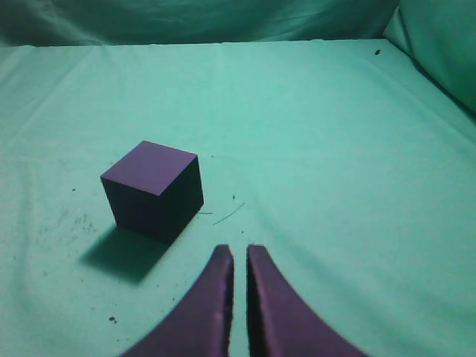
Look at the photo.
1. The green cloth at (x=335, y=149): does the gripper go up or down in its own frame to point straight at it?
Down.
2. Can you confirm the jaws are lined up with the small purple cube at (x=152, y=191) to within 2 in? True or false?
False.
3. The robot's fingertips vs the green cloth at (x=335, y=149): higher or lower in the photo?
Lower.
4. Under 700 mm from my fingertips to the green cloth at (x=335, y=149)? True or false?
True.
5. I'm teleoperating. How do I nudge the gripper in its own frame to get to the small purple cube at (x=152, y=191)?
2.3 in to the left, 2.1 in down, 5.2 in forward.
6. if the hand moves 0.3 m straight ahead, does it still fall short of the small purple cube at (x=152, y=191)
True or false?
False.
